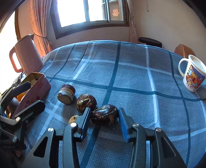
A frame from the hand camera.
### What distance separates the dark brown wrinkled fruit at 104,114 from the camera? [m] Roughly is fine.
The dark brown wrinkled fruit at 104,114 lies at roughly 0.10 m from the camera.

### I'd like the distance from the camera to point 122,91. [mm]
Along the camera's viewing axis, point 122,91 is 169 mm out.

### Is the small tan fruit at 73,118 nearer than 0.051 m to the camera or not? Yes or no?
No.

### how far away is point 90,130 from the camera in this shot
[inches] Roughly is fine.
The distance between the lens and point 90,130 is 5 in.

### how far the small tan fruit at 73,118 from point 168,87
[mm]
distance from the small tan fruit at 73,118 to point 168,87 is roughly 235 mm

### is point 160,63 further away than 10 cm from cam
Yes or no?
Yes.

